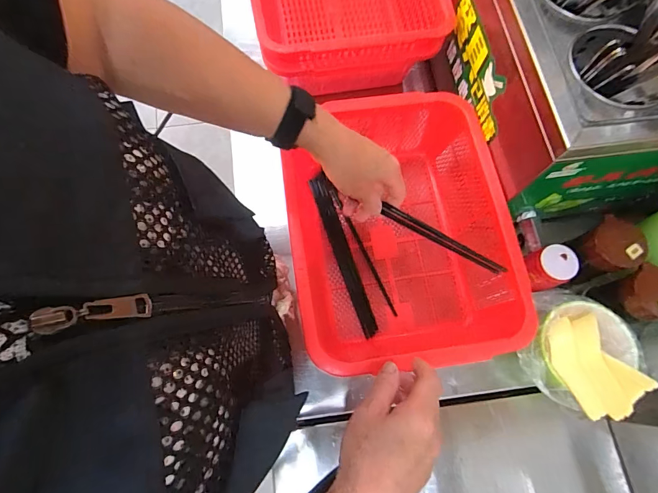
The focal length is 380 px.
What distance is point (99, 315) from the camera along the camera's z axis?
0.140 m

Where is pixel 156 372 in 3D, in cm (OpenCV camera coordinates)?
(-7.2, 5.2, 15.5)

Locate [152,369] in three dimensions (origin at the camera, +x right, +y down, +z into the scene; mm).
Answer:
(-73, 51, 154)

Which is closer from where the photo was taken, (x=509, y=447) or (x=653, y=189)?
(x=653, y=189)

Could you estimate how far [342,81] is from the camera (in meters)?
0.556

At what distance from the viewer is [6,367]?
121 mm

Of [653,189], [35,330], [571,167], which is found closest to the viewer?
[35,330]

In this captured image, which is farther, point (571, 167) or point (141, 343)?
point (571, 167)

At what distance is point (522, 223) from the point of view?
1.740 ft

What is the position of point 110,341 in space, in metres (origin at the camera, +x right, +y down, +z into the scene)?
(-0.084, 0.036, 0.142)

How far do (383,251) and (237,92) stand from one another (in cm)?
30.0

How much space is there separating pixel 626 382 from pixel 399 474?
30.9cm

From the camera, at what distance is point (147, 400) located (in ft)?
0.496

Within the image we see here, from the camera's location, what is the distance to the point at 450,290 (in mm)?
529

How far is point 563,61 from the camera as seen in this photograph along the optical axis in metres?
0.405

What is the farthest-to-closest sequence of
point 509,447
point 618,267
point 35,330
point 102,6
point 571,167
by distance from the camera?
point 509,447 > point 618,267 > point 571,167 > point 102,6 > point 35,330

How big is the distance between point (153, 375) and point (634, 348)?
527 mm

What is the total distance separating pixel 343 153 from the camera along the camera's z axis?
1.312 ft

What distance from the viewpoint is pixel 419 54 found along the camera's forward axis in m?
0.526

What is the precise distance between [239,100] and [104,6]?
117 mm

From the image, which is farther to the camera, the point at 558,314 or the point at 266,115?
the point at 558,314

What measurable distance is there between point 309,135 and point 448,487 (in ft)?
1.440

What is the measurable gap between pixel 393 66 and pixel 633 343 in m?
0.459
